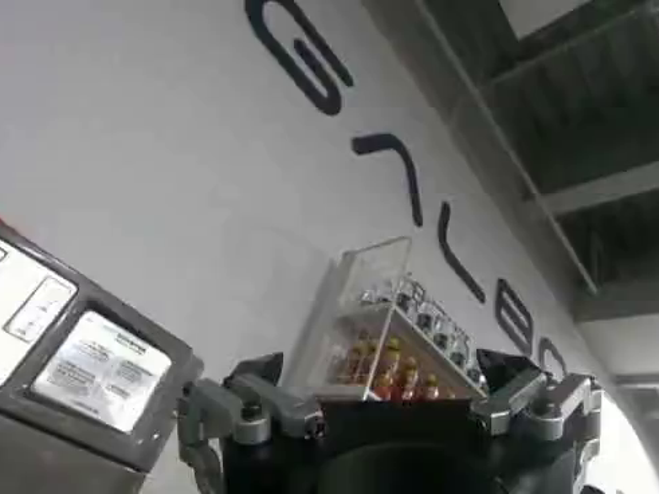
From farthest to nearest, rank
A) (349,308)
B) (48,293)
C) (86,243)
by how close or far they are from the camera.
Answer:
(349,308)
(86,243)
(48,293)

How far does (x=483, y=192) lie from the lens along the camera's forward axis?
1.606 meters

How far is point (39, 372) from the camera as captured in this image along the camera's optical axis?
0.940 ft

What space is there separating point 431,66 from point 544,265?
3.121 feet

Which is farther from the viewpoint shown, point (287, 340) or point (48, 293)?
point (287, 340)

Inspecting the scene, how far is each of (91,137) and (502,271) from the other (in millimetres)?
1331

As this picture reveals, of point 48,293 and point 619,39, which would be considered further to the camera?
point 619,39

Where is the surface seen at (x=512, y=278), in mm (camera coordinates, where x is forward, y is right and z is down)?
(1587, 683, 118)

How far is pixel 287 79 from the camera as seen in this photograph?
1065 mm

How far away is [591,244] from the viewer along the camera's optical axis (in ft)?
6.808

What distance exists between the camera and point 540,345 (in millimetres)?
1606

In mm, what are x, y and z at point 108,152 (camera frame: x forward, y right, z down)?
(744, -362, -155)

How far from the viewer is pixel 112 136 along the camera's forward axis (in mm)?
753

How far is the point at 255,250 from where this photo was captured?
2.903 feet

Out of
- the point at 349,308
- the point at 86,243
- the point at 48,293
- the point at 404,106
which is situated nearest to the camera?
the point at 48,293

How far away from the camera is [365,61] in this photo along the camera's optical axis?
1.303 metres

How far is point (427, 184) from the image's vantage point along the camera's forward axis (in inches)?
53.67

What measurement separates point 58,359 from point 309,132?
85.9 centimetres

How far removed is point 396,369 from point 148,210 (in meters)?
0.577

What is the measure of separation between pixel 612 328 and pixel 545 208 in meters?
0.637

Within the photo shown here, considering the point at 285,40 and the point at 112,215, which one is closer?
the point at 112,215

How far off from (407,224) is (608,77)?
3.524 feet

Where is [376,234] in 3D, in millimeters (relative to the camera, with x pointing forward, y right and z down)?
(1140, 124, -33)
